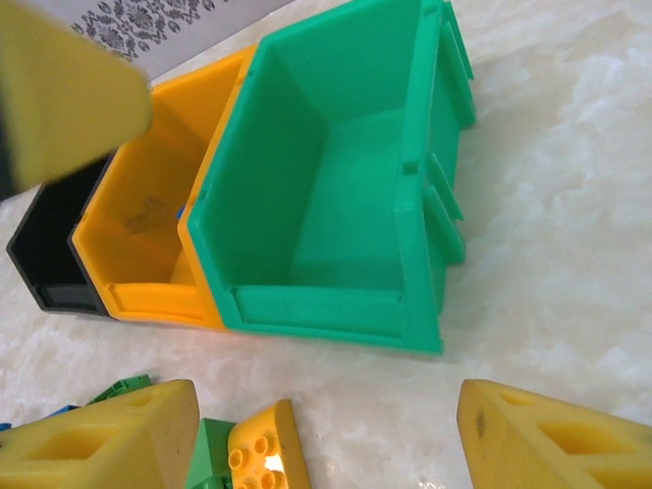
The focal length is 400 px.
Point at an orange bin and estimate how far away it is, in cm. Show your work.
Position in the image: (141, 264)
Endpoints: (143, 320), (171, 81)
Size in the image = sqrt((171 - 143)^2 + (320 - 81)^2) = 241 px
Actual size ≈ 18.0 cm
Depth = focal length * actual size / size in the image = 400 * 18.0 / 241 = 29.9 cm
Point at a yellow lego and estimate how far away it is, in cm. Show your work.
Position in the image: (266, 455)
Endpoints: (229, 460), (300, 443)
Size in the image = sqrt((300 - 229)^2 + (460 - 443)^2) = 73 px
Actual size ≈ 3.6 cm
Depth = focal length * actual size / size in the image = 400 * 3.6 / 73 = 19.7 cm
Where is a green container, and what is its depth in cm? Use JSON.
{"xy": [324, 233], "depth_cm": 25.8}
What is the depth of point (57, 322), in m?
0.40
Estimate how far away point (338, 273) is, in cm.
23.9
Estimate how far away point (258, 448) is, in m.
0.19
